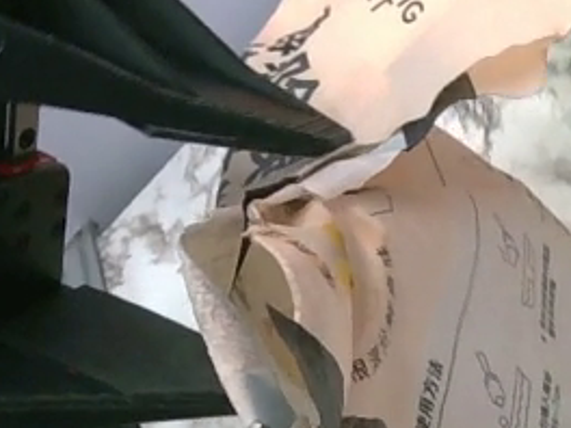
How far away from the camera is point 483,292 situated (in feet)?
0.659

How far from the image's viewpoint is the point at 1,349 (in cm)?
22.4

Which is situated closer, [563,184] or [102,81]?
[102,81]

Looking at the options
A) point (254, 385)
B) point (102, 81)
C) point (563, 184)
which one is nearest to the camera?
point (254, 385)

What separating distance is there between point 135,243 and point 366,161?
1.981 feet

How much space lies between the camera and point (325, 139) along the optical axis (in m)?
0.189

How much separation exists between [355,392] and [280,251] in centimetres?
2.8

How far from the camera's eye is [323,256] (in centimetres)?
15.8

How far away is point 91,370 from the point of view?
22.1 centimetres

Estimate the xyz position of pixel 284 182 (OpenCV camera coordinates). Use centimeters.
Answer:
(0.0, -0.6, 18.1)

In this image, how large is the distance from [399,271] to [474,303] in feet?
0.088

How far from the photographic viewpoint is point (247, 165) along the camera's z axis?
0.195 metres

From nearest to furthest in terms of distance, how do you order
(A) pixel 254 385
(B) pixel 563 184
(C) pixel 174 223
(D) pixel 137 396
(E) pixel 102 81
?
(A) pixel 254 385 → (E) pixel 102 81 → (D) pixel 137 396 → (B) pixel 563 184 → (C) pixel 174 223

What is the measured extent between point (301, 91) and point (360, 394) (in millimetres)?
94

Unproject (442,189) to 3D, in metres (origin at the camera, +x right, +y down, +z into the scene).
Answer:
(0.040, -0.006, 0.218)

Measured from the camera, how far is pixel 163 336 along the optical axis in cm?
24.0

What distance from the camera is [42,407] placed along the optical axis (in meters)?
0.208

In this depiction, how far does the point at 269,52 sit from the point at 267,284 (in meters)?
0.104

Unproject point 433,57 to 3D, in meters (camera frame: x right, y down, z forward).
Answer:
(0.034, -0.035, 0.196)

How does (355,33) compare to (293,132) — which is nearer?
(293,132)

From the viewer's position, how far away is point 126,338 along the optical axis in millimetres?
237

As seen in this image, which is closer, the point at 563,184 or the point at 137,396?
the point at 137,396

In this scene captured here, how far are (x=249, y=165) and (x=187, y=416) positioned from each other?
0.228 ft
